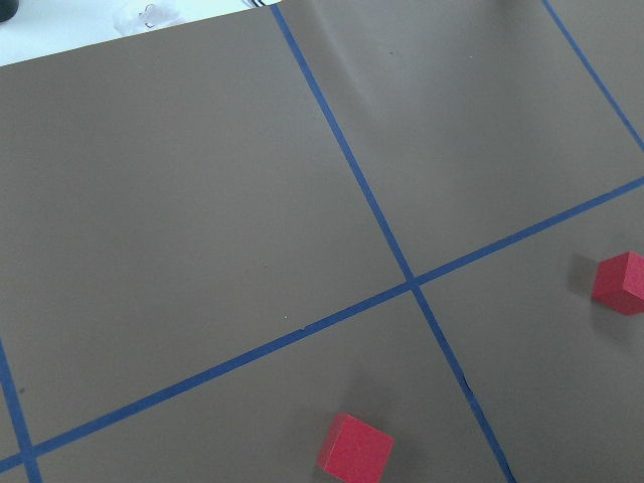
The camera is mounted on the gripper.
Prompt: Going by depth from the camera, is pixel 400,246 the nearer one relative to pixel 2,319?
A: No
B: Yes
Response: A

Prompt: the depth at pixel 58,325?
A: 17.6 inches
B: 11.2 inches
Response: A

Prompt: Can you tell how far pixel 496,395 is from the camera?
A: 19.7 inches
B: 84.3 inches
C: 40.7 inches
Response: A

